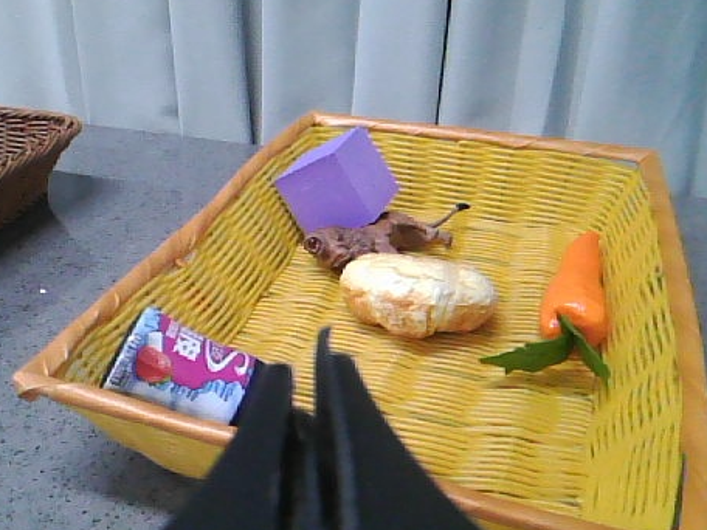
Is it the pink-and-white carton at (185, 364) or the brown root at (371, 239) that's closer to the camera?

the pink-and-white carton

how far is the brown root at (371, 239) from the spot at pixel (217, 70) in real life
Answer in inches.

13.5 inches

Given the orange carrot at (575, 292) and the spot at pixel (585, 468), return the one farther from the camera.

the orange carrot at (575, 292)

How far off is the purple block at (335, 182) from whoever took this picture? Answer in inches.

21.2 inches

How far does the spot at pixel (210, 383) lie from the point of view of this shot? Answer in inches.

14.0 inches

depth of the spot at pixel (321, 375)
Answer in inches.

4.2 inches

distance from the spot at pixel (210, 383) to the pink-and-white carton at (185, 364)? Answer in inches.

0.6 inches

